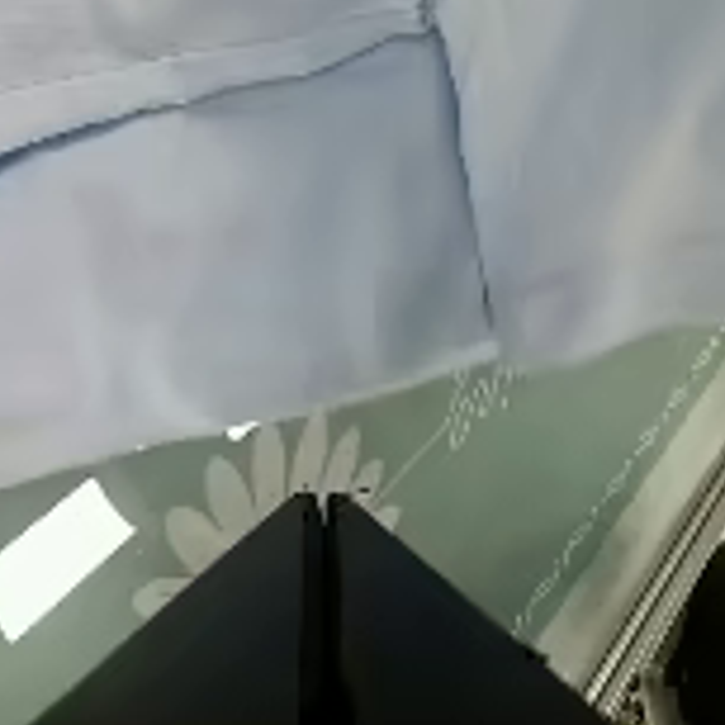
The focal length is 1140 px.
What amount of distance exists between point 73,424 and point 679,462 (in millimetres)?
395

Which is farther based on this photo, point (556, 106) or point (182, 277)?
point (556, 106)

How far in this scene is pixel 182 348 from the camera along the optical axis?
30.6 centimetres

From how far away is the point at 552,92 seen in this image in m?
0.378

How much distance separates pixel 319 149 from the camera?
13.26 inches

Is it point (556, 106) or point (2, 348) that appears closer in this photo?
point (2, 348)

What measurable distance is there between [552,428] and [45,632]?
0.846 ft

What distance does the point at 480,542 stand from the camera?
0.446 m

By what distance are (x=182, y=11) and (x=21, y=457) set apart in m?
0.121

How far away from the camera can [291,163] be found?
1.076 ft

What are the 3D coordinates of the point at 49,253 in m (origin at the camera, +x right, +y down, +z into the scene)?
(-0.075, -0.026, 0.271)

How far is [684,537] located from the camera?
1.979 ft

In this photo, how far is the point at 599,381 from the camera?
512 millimetres

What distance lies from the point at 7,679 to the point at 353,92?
0.632 ft

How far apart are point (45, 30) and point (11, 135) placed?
0.086 feet

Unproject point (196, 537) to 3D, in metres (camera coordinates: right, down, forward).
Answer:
(-0.047, 0.050, 0.324)

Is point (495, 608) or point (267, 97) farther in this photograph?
point (495, 608)

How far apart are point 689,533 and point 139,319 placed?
40.1 cm

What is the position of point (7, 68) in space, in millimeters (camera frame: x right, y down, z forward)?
(-81, -67, 257)

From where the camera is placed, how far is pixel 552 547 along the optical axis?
49.4 cm

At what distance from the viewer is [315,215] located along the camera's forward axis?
13.29 inches

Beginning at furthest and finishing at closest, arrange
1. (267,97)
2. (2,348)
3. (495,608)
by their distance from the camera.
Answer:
(495,608) → (267,97) → (2,348)

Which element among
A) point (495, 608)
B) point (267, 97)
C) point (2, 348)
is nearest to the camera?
point (2, 348)
